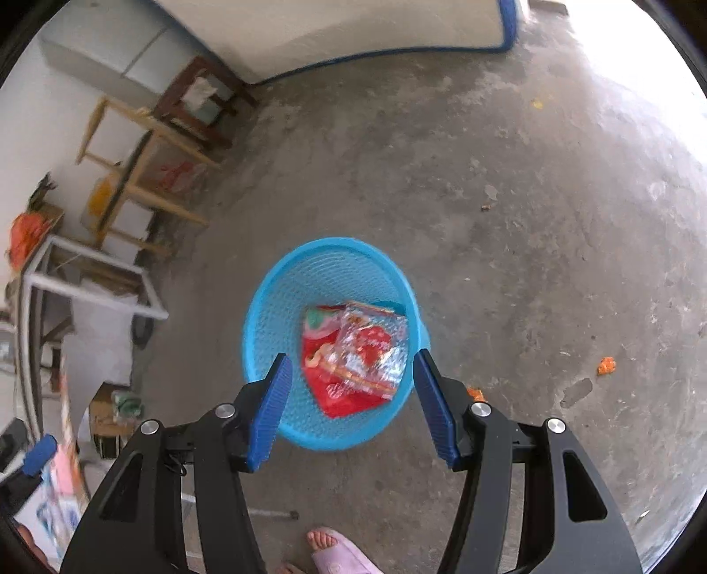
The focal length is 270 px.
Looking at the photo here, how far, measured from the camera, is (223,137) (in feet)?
3.35

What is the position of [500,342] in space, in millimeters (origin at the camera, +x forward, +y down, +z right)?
(381, 81, 240)

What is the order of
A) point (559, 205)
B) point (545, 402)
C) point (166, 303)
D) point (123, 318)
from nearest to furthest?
point (545, 402)
point (559, 205)
point (166, 303)
point (123, 318)

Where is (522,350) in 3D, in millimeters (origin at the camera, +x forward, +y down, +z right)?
(360, 92, 272)

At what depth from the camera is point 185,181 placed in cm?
114.0

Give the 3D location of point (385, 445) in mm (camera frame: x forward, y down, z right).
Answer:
(433, 277, 63)

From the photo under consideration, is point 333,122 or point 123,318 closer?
point 333,122

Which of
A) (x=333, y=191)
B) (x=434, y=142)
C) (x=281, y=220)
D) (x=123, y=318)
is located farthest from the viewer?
(x=123, y=318)

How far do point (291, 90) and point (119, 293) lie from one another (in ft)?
4.74

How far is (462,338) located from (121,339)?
66.74 inches

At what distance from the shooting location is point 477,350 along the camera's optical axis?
15.67 inches

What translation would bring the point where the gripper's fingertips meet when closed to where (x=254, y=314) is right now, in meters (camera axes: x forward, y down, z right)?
(0.229, -0.006, -0.133)

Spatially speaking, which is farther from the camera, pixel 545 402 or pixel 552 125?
pixel 552 125

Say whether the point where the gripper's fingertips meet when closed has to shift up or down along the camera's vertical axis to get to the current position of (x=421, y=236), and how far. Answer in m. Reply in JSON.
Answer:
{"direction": "up", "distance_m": 0.142}

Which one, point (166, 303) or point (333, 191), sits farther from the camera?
point (166, 303)

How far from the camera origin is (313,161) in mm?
709

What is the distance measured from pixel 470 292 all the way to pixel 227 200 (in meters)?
0.89

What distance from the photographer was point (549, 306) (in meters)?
0.35

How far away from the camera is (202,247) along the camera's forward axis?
93.4 cm

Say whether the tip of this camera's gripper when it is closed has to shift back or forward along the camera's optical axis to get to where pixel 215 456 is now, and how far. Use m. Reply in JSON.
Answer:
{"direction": "back", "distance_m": 0.078}

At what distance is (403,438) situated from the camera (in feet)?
1.38

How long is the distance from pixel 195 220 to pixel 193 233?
126mm

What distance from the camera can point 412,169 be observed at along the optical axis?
537 millimetres

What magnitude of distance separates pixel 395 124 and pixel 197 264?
2.761ft

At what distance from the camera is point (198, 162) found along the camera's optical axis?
112.5cm

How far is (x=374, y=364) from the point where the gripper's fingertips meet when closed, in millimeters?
275

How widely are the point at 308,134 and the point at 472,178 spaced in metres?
0.56
